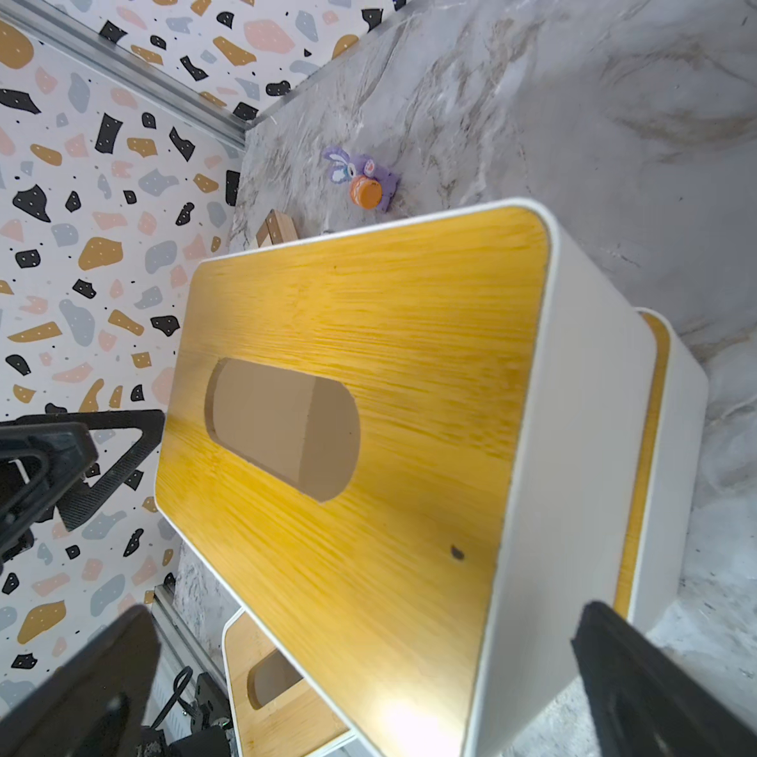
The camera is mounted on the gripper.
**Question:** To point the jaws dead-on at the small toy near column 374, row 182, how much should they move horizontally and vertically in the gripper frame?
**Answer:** right by 0.1 inches; up by 2.5 inches

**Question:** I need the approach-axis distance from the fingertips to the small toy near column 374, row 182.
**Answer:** 14.4 inches

